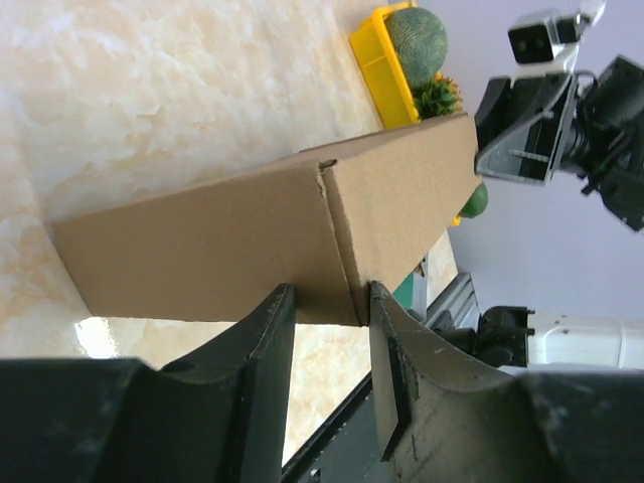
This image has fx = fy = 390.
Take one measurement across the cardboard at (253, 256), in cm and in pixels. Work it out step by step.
True size: about 24.7 cm
Edge pixels: (84, 298), (462, 206)
Size in the image = sqrt((462 - 84)^2 + (298 - 206)^2) = 389 px
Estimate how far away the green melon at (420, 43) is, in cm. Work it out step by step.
True size: about 8.4 cm
Edge pixels: (396, 53), (446, 34)
Size in the image = sqrt((446 - 396)^2 + (53 - 34)^2) = 53 px
Distance = focal length * true size / size in the image = 390 * 8.4 / 53 = 61.8 cm
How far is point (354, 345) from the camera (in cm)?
46.5
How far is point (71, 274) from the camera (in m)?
0.226
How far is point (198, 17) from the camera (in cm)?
35.2
